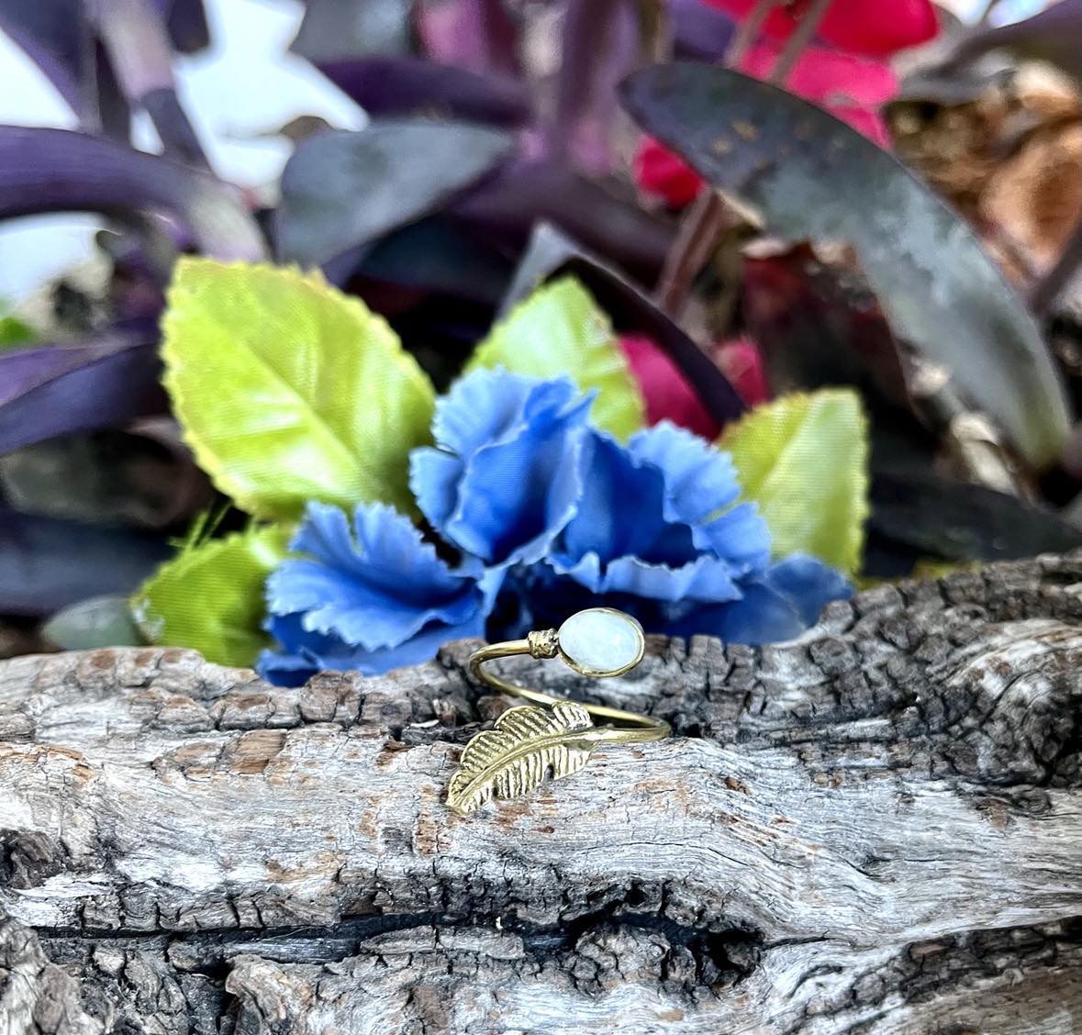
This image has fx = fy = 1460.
Distance of the white opal gemstone @ <600, 640> from the lens? Round it. Answer in a sentence.
The distance from the camera to the white opal gemstone @ <600, 640> comes out to 6 in.
Tell me the distance between the green artificial leaf @ <290, 388> and the white opal gemstone @ <600, 640>. Round it. Use a full sentence.
Measured in 3D, the distance from the green artificial leaf @ <290, 388> to the white opal gemstone @ <600, 640> is 2 in.
Is the green artificial leaf @ <290, 388> in front of the point at <983, 844>, as seen from the camera? Return a boolean.
false
